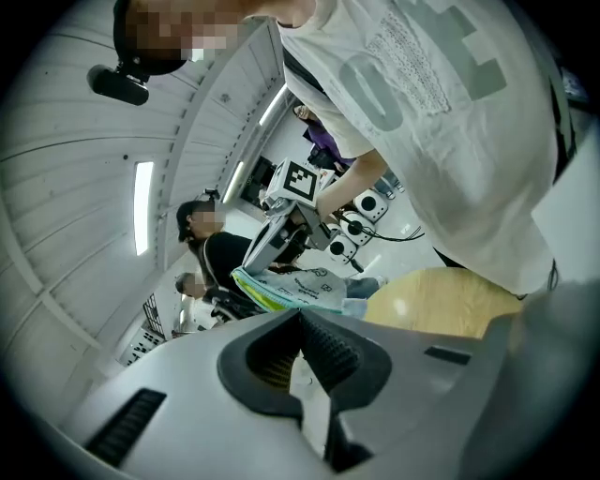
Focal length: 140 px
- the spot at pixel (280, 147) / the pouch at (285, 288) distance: 5.3 meters
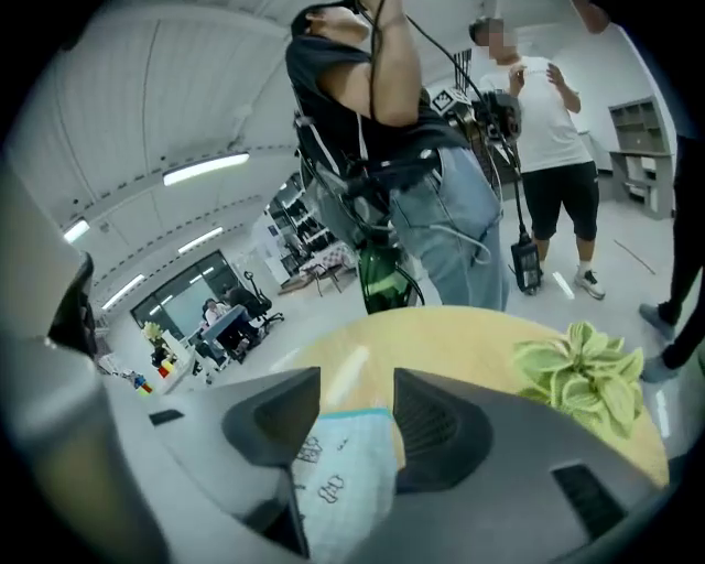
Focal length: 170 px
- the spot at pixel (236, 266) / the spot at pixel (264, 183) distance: 2.7 meters
